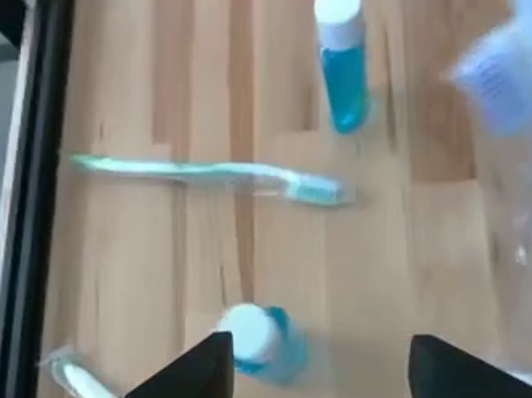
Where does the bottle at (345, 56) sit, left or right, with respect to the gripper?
right

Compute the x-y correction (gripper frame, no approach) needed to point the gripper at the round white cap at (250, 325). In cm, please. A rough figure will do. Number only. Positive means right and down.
[-2, 4]

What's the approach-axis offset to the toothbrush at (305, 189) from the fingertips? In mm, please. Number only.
209

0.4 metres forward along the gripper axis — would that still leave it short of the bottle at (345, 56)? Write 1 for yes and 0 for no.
0

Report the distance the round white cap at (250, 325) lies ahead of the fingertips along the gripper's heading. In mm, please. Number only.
96

